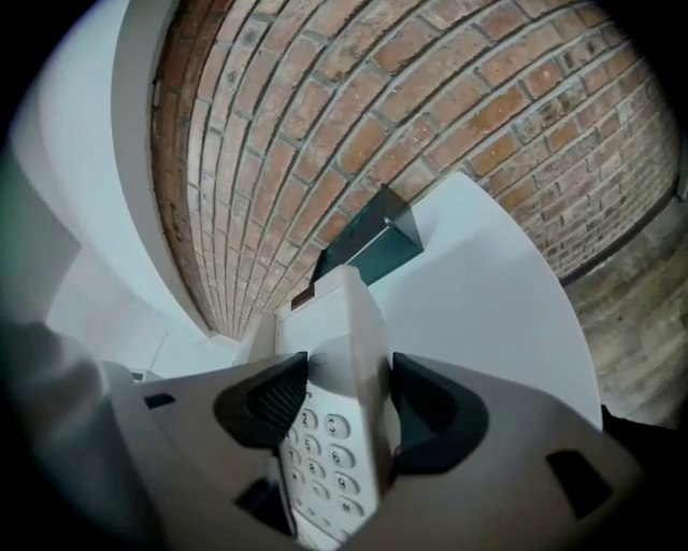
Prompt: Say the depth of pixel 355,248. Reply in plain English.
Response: That's 0.274 m.

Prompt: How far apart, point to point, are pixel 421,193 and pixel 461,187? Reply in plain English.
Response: 0.087 m

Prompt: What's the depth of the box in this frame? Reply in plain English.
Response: 0.239 m or so.

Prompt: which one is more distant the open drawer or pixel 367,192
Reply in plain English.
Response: I can't see the open drawer here.

